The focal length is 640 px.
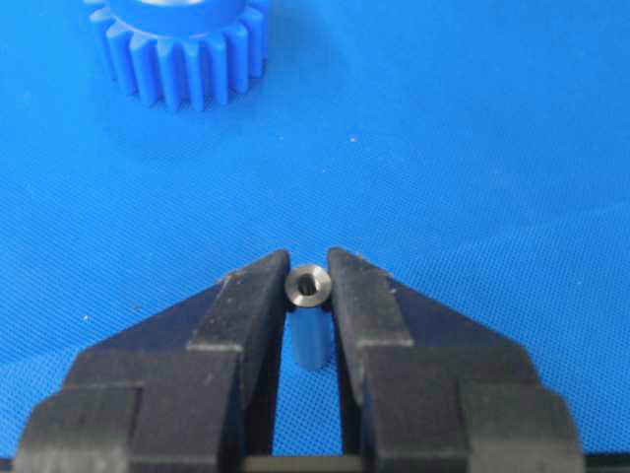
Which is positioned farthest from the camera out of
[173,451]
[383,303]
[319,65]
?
[319,65]

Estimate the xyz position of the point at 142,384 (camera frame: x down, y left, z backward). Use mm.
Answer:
(17, 21, -78)

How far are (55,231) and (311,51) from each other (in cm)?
12.1

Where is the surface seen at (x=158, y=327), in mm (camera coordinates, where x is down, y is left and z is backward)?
(12, 23, -95)

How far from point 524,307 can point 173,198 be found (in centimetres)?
12.1

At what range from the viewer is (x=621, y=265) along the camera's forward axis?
0.709 ft

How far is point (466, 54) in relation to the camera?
10.34 inches

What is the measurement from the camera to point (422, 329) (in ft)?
0.308

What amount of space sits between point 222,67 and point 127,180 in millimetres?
51

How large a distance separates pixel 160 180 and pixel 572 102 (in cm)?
16.2

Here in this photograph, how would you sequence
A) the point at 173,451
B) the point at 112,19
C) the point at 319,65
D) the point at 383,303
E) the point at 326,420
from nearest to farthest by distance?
1. the point at 173,451
2. the point at 383,303
3. the point at 326,420
4. the point at 112,19
5. the point at 319,65

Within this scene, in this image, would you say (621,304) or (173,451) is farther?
(621,304)

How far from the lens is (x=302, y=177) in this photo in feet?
0.739

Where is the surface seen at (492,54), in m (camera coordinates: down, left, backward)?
(-0.079, -0.075, -0.264)

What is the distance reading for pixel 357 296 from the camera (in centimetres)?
11.1

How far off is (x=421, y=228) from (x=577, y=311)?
0.056m

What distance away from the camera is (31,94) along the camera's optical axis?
235mm

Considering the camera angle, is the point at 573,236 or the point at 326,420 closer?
the point at 326,420

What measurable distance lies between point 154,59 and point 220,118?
3.1 cm

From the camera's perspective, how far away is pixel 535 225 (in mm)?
222

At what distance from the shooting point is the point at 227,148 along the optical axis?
0.229 metres

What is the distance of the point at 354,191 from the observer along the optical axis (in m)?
0.224
